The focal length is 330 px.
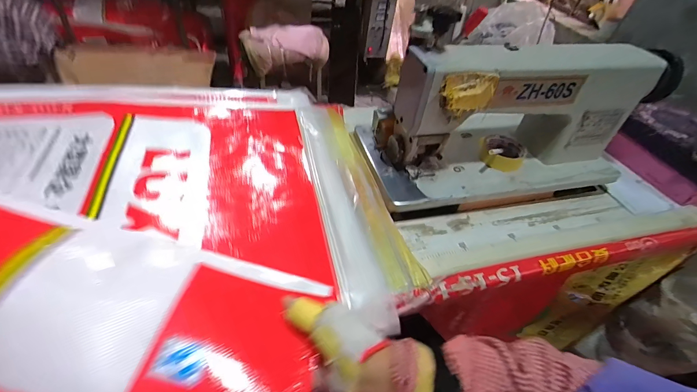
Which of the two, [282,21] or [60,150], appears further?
[282,21]

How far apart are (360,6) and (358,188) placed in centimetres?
180.3

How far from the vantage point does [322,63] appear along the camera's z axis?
5.854 ft

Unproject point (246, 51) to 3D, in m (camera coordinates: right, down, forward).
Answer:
(-0.481, -0.684, 1.558)

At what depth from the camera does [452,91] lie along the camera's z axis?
1.591ft

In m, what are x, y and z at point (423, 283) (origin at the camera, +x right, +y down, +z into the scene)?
(0.108, 0.126, 0.484)

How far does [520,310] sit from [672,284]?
0.369 meters

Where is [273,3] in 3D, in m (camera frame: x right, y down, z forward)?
(-0.437, -1.117, 1.910)

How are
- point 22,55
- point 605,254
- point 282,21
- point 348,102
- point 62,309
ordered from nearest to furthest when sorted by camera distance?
point 62,309, point 605,254, point 22,55, point 282,21, point 348,102

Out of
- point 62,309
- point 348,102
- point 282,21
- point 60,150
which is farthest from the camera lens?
point 348,102

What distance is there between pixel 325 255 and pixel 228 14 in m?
2.002

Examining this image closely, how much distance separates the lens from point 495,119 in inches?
29.29

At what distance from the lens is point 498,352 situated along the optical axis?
31.9cm

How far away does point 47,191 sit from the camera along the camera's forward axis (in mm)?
455

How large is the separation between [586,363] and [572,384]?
1.43 inches

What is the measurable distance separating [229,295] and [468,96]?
40.7cm

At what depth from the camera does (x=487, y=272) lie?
0.522 meters

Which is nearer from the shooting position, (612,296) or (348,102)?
(612,296)

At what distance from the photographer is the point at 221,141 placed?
0.605 m

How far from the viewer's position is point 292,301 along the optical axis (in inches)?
13.23

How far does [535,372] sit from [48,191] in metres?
0.627

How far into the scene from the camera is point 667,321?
0.732m
